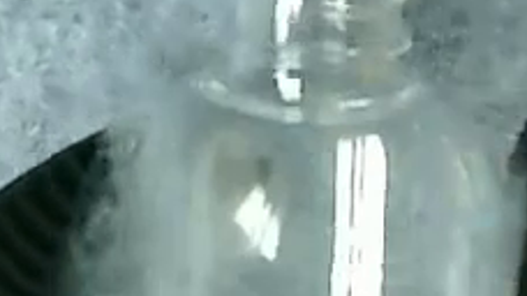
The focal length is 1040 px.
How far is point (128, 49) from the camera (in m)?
0.12
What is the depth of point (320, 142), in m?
0.12
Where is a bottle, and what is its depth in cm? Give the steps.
Position in the image: (329, 223)
Opposite edges: (142, 235), (521, 235)
Span in the image = 521 - 142 = 379 px
Actual span ≈ 4.3 cm
Distance = focal length * actual span / span in the image = 1040 * 4.3 / 379 = 11.8 cm
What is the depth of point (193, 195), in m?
0.12
